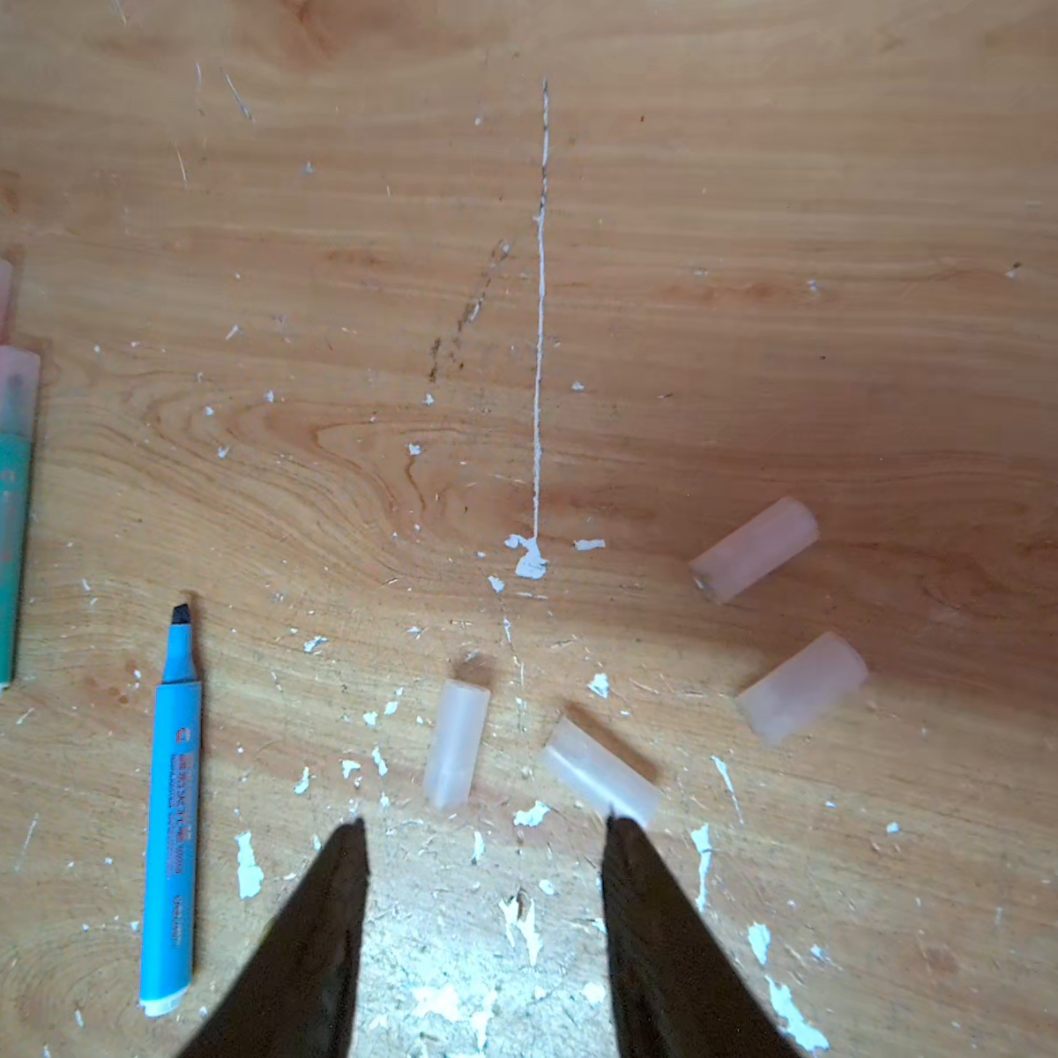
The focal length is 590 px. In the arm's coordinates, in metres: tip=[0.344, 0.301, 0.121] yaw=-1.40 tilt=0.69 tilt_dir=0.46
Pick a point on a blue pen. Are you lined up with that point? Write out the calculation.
Blue pen: pixel (167, 931)
Going straight down, the gripper lands at: (548, 744)
Offset right in the picture ≈ -0.128 m
Offset up in the picture ≈ -0.059 m
Picture right, in the arm's axes = (cos(yaw), sin(yaw)) = (cos(-1.40), sin(-1.40)) = (0.170, -0.985)
Picture up, in the arm's axes = (-sin(yaw), cos(yaw)) = (0.985, 0.170)
Move = offset right * picture right + offset up * picture up = -0.128 * (0.170, -0.985) + (-0.059) * (0.985, 0.170) = (-0.080, 0.116) m
New position = tip + move = (0.344, 0.301) + (-0.080, 0.116) = (0.264, 0.417) m
Distance to move = sqrt((-0.080)^2 + 0.116^2) = 0.141 m
Lined up (within 0.02 m)? 0.141 >= 0.02, so no
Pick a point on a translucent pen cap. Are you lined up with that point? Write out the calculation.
Translucent pen cap: pixel (14, 391)
Going straight down, the gripper lands at: (548, 744)
Offset right in the picture ≈ -0.222 m
Offset up in the picture ≈ 0.127 m
Picture right, in the arm's axes = (cos(yaw), sin(yaw)) = (cos(-1.40), sin(-1.40)) = (0.170, -0.985)
Picture up, in the arm's axes = (-sin(yaw), cos(yaw)) = (0.985, 0.170)
Move = offset right * picture right + offset up * picture up = -0.222 * (0.170, -0.985) + 0.127 * (0.985, 0.170) = (0.087, 0.240) m
New position = tip + move = (0.344, 0.301) + (0.087, 0.240) = (0.431, 0.541) m
Distance to move = sqrt(0.087^2 + 0.240^2) = 0.255 m
Lined up (within 0.02 m)? 0.255 >= 0.02, so no
